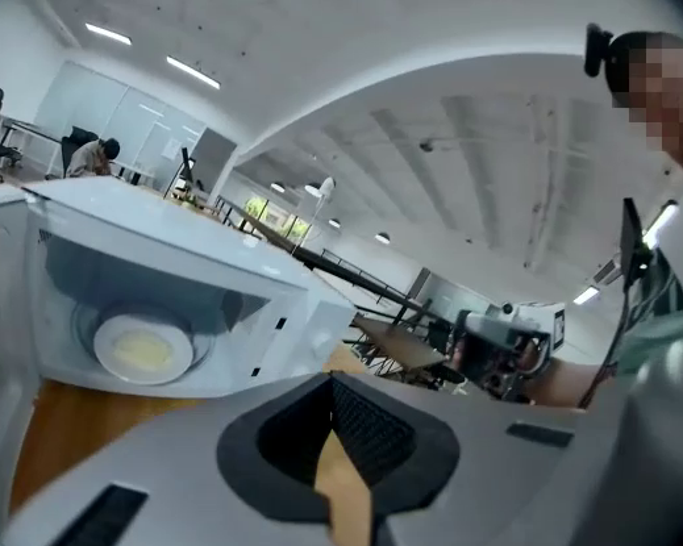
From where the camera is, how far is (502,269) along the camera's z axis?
4.872 meters

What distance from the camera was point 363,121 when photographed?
3207 mm

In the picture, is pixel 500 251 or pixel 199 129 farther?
pixel 500 251

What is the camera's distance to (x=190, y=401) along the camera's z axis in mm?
239

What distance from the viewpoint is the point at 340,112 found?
136.9 cm

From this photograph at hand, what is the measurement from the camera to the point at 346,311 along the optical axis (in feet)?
0.992

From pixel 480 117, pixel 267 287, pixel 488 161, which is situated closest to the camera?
pixel 267 287

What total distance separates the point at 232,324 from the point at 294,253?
730 mm

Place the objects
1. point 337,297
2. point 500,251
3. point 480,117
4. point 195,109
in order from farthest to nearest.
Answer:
point 500,251, point 195,109, point 480,117, point 337,297

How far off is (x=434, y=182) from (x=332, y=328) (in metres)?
4.608

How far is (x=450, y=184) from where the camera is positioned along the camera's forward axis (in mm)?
3663

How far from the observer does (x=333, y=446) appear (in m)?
0.320

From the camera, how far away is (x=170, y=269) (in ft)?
0.491

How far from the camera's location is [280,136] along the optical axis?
2283 mm

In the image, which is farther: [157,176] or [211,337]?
[157,176]

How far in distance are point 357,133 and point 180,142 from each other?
386.0 centimetres

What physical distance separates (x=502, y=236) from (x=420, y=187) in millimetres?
2298

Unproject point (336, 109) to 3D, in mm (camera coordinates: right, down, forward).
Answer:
(-23, -1337, 1354)

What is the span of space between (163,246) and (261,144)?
363.0 centimetres

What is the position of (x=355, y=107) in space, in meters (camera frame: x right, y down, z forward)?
(0.128, -1.248, 1.239)

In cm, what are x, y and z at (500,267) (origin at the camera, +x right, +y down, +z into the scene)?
(452.9, -14.0, 488.1)

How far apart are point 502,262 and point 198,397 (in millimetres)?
6635
